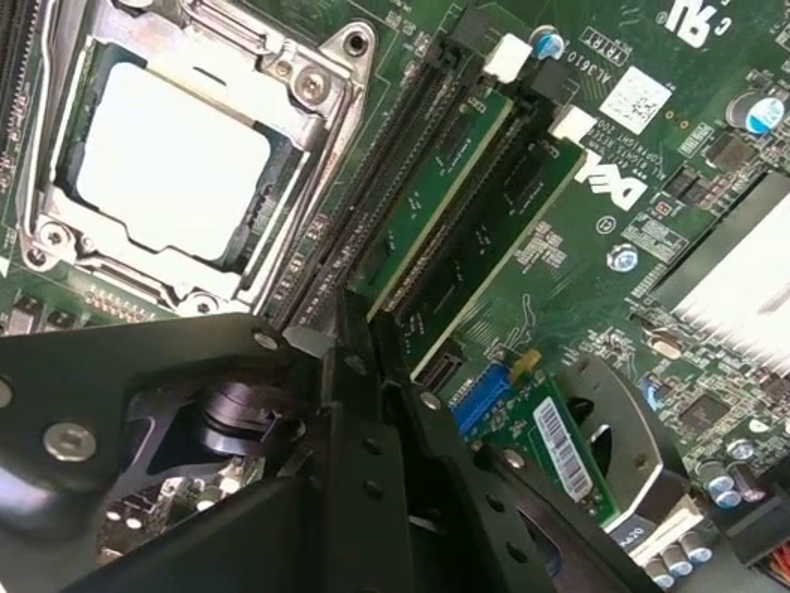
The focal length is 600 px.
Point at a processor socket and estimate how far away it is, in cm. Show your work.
Location: (202, 128)
Edge pixels: (49, 131), (331, 178)
Size in pixels = sqrt((331 - 49)^2 + (178 - 131)^2) = 286 px
Real size ≈ 7.4 cm
Distance = focal length * real size / size in pixels = 600 * 7.4 / 286 = 15.5 cm
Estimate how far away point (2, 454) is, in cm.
6.8
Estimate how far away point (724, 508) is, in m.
0.206
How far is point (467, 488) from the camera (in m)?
0.096
